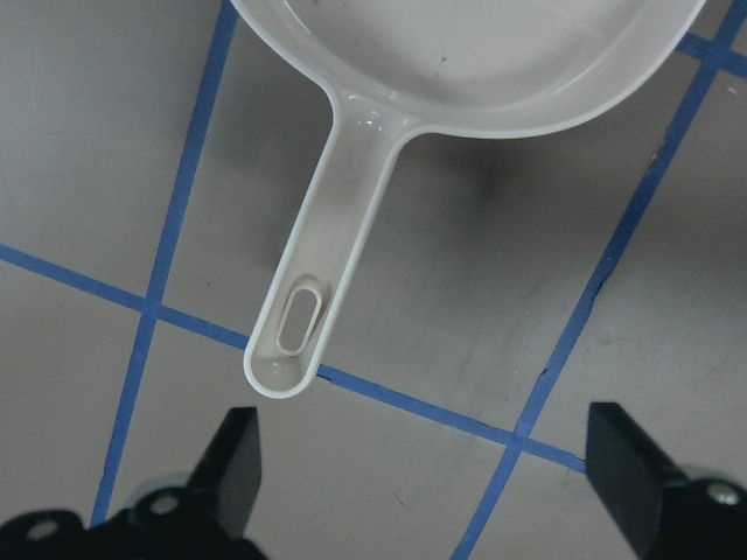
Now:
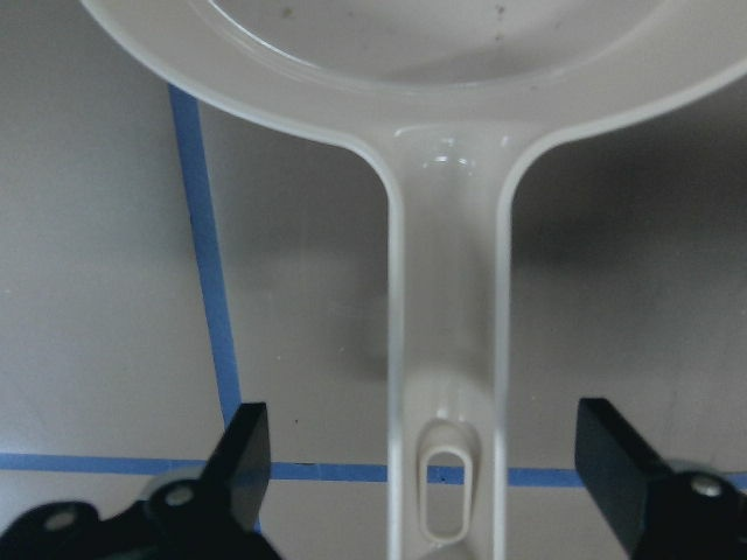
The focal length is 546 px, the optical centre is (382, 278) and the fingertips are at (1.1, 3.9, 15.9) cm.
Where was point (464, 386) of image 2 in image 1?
[333, 260]
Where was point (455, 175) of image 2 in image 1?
[373, 134]
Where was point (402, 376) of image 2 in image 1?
[300, 232]
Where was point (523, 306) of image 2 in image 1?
[393, 257]
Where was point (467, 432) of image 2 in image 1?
[325, 287]
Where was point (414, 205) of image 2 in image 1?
[343, 142]
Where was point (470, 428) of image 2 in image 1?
[328, 285]
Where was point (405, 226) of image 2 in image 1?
[333, 152]
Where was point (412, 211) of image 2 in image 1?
[340, 145]
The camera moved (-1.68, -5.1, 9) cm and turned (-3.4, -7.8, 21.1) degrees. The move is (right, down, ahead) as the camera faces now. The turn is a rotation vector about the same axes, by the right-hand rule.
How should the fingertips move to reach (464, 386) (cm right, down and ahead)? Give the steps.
In image 1: (333, 260)
Lens distortion: small
Corrected for the turn = (333, 260) rotated by (3.4, 7.8, -21.1) degrees = (397, 234)
Parallax in y = 234 − 386 = -152 px
Pixels from centre = 234 − 278 = -44 px
Depth = (focal length × move down − pixels from centre × move ahead) / parallax = (546 × (-5.1) − (-44) × 9) / (-152) = (-2784.6 − (-396)) / (-152) = -2388.6 / (-152) = 15.7 cm
Right of the camera = (x − centre x) × depth / focal length = (464 − 382) × 15.7 / 546 = 2.4 cm
Down from the camera = (y − centre y) × depth / focal length = (386 − 278) × 15.7 / 546 = 3.1 cm
From the fingertips = (right, down, depth) − fingertips = (2.4, 3.1, 15.7) − (1.1, 3.9, 15.9) = (1.3, -0.8, -0.2) cm
Between the fingers? yes
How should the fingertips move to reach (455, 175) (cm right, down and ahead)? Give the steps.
In image 1: (373, 134)
Lens distortion: small
Corrected for the turn = (373, 134) rotated by (3.4, 7.8, -21.1) degrees = (388, 99)
Parallax in y = 99 − 175 = -76 px
Pixels from centre = 99 − 278 = -179 px
Depth = (focal length × move down − pixels from centre × move ahead) / parallax = (546 × (-5.1) − (-179) × 9) / (-76) = (-2784.6 − (-1611)) / (-76) = -1173.6 / (-76) = 15.4 cm
Right of the camera = (x − centre x) × depth / focal length = (455 − 382) × 15.4 / 546 = 2.1 cm
Down from the camera = (y − centre y) × depth / focal length = (175 − 278) × 15.4 / 546 = -2.9 cm
From the fingertips = (right, down, depth) − fingertips = (2.1, -2.9, 15.4) − (1.1, 3.9, 15.9) = (1.0, -6.8, -0.5) cm
Between the fingers? no
